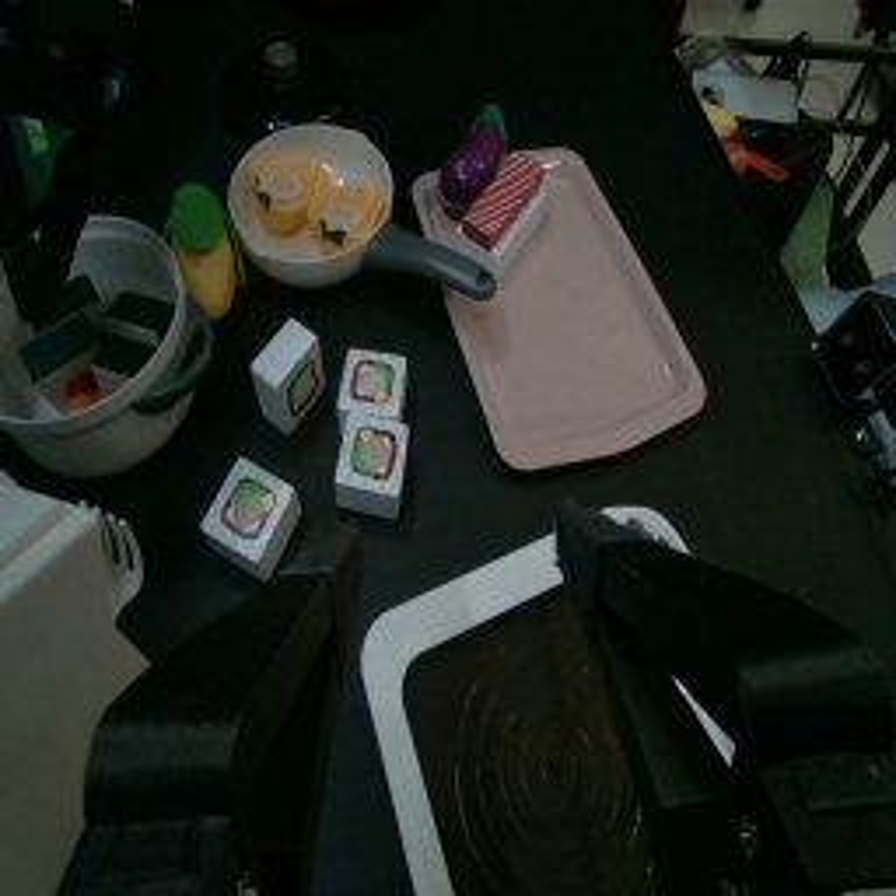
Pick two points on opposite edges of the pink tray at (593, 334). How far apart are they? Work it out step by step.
Actual size ≈ 16.1 cm
Opposite edges: (455, 336), (644, 270)
Size in the image = sqrt((644 - 455)^2 + (336 - 270)^2) = 200 px
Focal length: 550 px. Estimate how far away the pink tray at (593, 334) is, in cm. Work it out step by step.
Depth = focal length * actual size / size in the image = 550 * 16.1 / 200 = 44.3 cm
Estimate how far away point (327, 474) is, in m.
0.36
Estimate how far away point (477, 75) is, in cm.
54.9
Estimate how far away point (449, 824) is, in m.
0.28
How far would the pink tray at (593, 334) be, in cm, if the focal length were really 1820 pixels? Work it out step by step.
Depth = focal length * actual size / size in the image = 1820 * 16.1 / 200 = 146.5 cm
